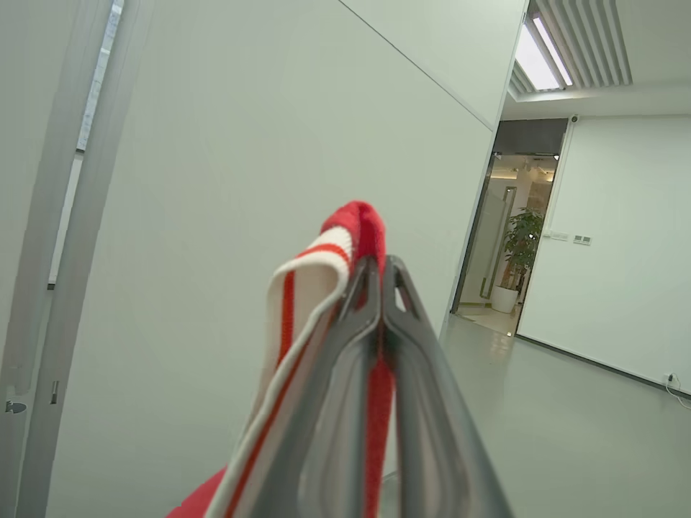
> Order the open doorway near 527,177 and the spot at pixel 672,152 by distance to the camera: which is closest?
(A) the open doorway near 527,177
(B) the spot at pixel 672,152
(B) the spot at pixel 672,152
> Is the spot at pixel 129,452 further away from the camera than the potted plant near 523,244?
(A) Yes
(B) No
(B) No
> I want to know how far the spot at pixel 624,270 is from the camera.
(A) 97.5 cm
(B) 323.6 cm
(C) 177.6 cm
(B) 323.6 cm
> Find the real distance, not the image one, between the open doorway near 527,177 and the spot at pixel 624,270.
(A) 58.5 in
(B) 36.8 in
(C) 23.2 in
(A) 58.5 in
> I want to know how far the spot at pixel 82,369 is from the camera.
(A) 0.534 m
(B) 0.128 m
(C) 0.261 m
(A) 0.534 m
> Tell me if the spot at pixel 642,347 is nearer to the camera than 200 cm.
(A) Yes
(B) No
(B) No
